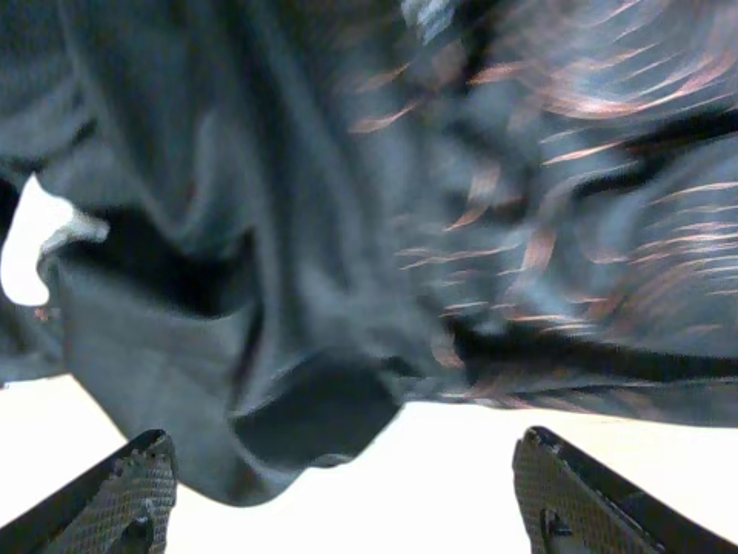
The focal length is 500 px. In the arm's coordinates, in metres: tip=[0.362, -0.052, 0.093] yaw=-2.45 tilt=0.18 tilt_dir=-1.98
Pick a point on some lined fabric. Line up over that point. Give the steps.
Lined fabric: at (485, 206)
Where the gripper would land: (311, 310)
Gap right in the image ≈ 0.057 m
Gap up in the image ≈ 0.028 m
Image right, in the arm's axes = (cos(yaw), sin(yaw)) = (cos(-2.45), sin(-2.45)) = (-0.770, -0.638)
Image up, in the arm's axes = (-sin(yaw), cos(yaw)) = (0.638, -0.770)
Move = gap right * image right + gap up * image up = 0.057 * (-0.770, -0.638) + 0.028 * (0.638, -0.770) = (-0.026, -0.058) m
Goal = tip + move = (0.362, -0.052) + (-0.026, -0.058) = (0.336, -0.110) m
Length of the move = sqrt((-0.026)^2 + (-0.058)^2) = 0.064 m
Already lined up (within 0.02 m)? 0.064 >= 0.02, so no
